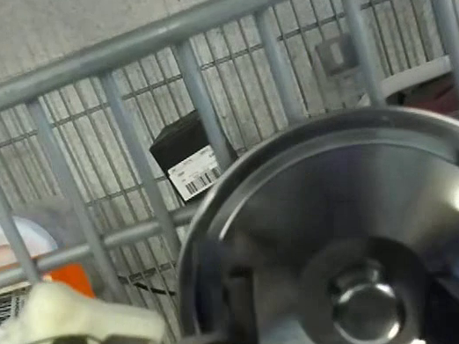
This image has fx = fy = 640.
If the photo is rotated 90 degrees clockwise, which ends up farther left: the round knob or the lid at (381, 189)? -> The round knob
Which edge of the photo, right or left, is the lid nearer to? -> Right
Scanning the photo from its right edge to its left, does the centre come after or before the lid? -> After
